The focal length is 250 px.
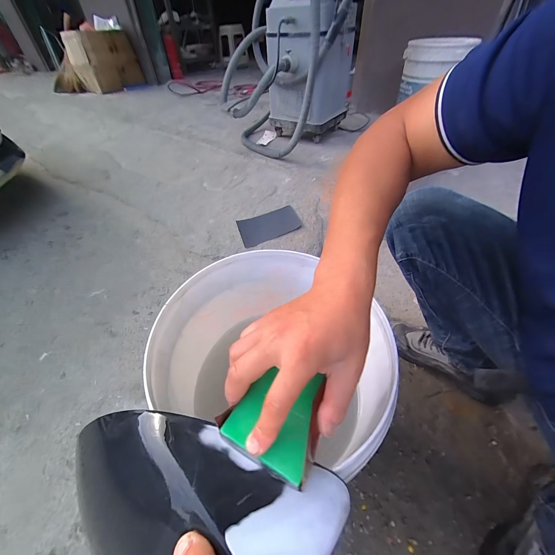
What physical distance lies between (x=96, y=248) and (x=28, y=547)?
85.6 centimetres

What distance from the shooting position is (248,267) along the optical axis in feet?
1.371

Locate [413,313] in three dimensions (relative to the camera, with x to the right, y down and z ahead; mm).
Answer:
(393, 103, 730)

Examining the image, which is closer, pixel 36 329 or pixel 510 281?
pixel 510 281

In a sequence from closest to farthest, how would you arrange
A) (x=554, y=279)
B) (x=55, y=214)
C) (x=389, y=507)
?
(x=554, y=279)
(x=389, y=507)
(x=55, y=214)

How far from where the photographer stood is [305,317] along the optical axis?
0.209 metres

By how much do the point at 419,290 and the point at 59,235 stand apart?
51.28 inches

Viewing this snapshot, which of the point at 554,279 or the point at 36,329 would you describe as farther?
the point at 36,329

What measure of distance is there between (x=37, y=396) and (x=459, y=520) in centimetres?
89.1

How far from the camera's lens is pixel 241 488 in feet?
0.635

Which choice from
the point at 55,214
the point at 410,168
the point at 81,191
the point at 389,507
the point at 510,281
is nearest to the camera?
the point at 410,168

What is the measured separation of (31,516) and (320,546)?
0.580m

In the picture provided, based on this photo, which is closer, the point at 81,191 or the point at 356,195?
the point at 356,195

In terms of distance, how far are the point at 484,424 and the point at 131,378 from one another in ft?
2.605

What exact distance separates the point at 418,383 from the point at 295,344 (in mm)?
541

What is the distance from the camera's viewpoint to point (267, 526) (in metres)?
0.181

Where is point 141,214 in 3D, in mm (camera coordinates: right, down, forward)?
(-617, -287, 1144)

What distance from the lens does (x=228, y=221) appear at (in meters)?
1.049

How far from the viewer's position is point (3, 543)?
16.38 inches

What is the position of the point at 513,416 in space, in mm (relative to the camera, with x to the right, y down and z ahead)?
(492, 289, 527)

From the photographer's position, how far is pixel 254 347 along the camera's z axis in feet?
0.692

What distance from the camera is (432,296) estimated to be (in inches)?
17.23

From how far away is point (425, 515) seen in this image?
434mm
